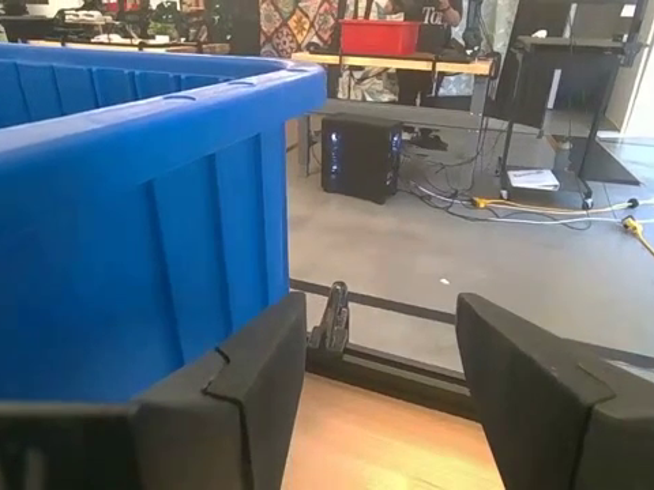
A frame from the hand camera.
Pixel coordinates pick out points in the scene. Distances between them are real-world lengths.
The vector from the point at (x=514, y=247) to the point at (x=579, y=91) has a length of four feet.
Going straight from the point at (x=278, y=119) to the point at (x=421, y=238) covers seven feet.
The camera's distance to the point at (x=514, y=247) comes out to eight feet.
The camera's distance to the point at (x=579, y=91) comes out to nine feet.
From the viewpoint of this photo, the point at (x=511, y=67) is nine feet away.
The range from the camera to the point at (x=421, y=238) is eight feet.
Comparing the point at (x=628, y=91) with the point at (x=548, y=336), the object at greater depth is the point at (x=628, y=91).
